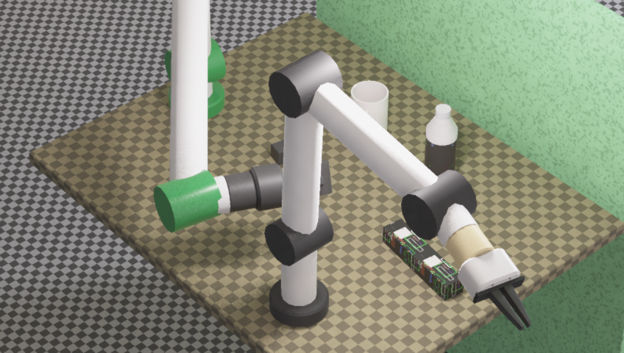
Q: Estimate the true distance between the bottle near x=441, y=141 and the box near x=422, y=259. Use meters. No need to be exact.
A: Approximately 0.3 m.
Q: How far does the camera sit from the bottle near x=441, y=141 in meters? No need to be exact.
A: Approximately 3.7 m.
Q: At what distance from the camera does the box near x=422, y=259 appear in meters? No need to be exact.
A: Approximately 3.5 m.
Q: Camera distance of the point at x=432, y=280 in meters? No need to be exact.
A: Approximately 3.5 m.
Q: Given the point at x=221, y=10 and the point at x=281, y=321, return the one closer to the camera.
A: The point at x=281, y=321.
